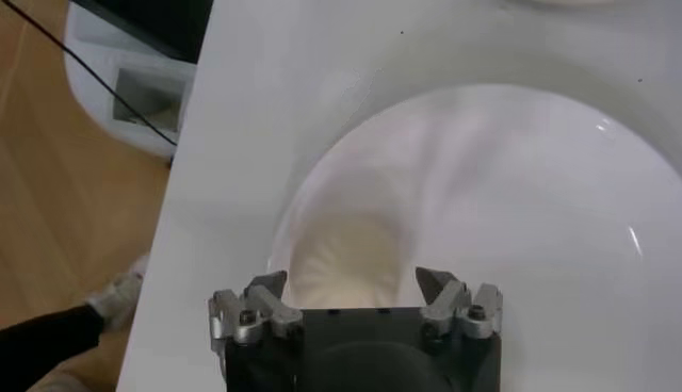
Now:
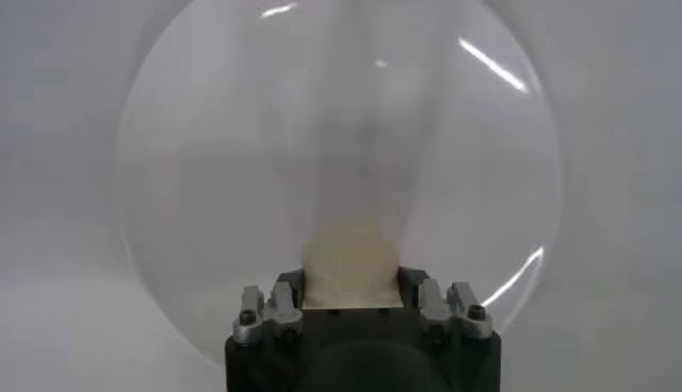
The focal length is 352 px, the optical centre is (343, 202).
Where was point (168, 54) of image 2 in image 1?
[345, 155]
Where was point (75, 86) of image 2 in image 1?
[248, 156]
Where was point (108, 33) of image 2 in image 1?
[289, 115]
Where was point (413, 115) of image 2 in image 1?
[565, 261]
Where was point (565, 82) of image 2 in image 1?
out of view
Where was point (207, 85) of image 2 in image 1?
[370, 187]
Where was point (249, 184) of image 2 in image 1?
[384, 289]
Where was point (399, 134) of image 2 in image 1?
[545, 276]
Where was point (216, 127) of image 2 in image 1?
[368, 227]
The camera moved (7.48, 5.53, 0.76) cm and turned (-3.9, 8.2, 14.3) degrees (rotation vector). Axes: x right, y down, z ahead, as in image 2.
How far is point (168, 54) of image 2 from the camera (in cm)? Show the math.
Same point in image 1: (345, 155)
Lens distortion: small
Corrected for the turn = (345, 155) rotated by (3.9, -8.2, -14.3) degrees = (280, 137)
Disparity in x = 280 - 168 = 112 px
Pixels from centre = 280 - 343 = -63 px
Depth = (focal length · move right - pixels from centre · move ahead) / disparity = (352 · 7.48 - (-63) · 0.76) / 112 = (2632.96 - (-47.88)) / 112 = 2680.84 / 112 = 23.9 cm
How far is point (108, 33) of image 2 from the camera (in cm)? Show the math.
Same point in image 1: (289, 115)
Lens distortion: small
Corrected for the turn = (289, 115) rotated by (3.9, -8.2, -14.3) degrees = (211, 109)
Disparity in x = 211 - 108 = 103 px
Pixels from centre = 211 - 343 = -132 px
Depth = (focal length · move right - pixels from centre · move ahead) / disparity = (352 · 7.48 - (-132) · 0.76) / 103 = (2632.96 - (-100.32)) / 103 = 2733.28 / 103 = 26.5 cm
